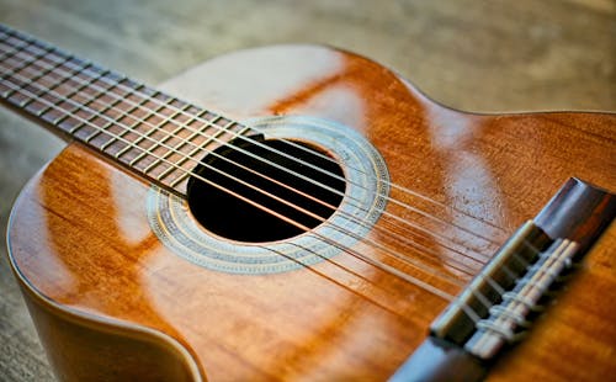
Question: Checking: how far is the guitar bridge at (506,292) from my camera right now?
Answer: 46.7 centimetres

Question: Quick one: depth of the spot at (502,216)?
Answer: 51.2 centimetres

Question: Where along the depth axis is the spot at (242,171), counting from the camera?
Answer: 58.8 centimetres

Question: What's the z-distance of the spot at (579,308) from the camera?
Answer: 46.1 centimetres

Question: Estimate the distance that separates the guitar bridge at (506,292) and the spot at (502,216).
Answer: 5.8 centimetres

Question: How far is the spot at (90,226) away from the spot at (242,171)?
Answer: 10.4 centimetres

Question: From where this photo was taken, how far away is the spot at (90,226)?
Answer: 53.4 centimetres

